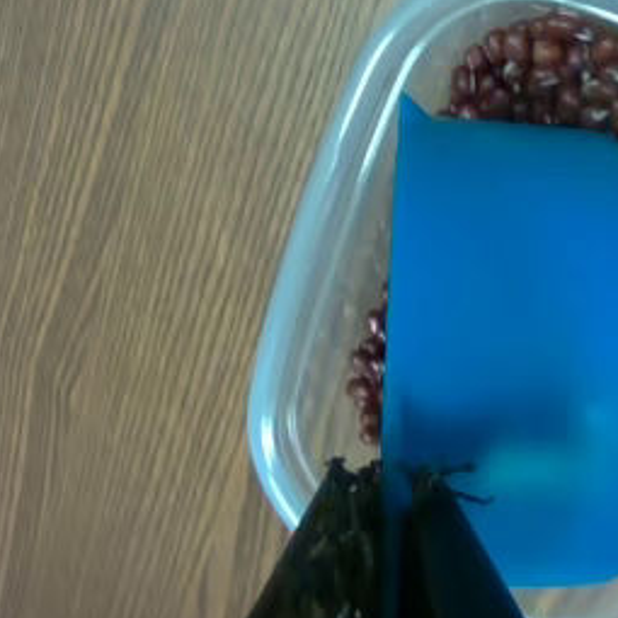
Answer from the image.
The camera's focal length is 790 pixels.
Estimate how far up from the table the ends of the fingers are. 15.5 cm.
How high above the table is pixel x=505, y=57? 4.3 cm.
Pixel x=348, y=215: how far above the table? 6.7 cm.
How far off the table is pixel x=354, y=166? 6.8 cm.
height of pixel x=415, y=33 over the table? 6.9 cm.
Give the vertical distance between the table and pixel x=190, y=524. 0.0 cm.
